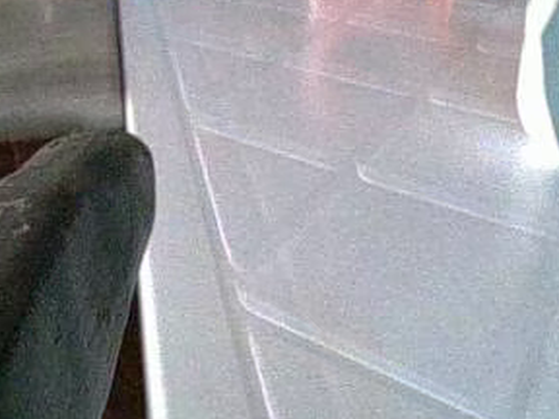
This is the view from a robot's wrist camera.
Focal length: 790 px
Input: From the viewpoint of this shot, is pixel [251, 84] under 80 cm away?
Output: yes
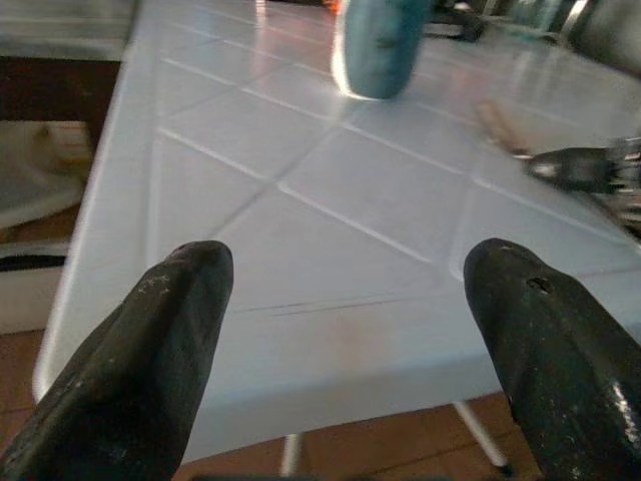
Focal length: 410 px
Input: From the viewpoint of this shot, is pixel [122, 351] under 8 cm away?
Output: yes
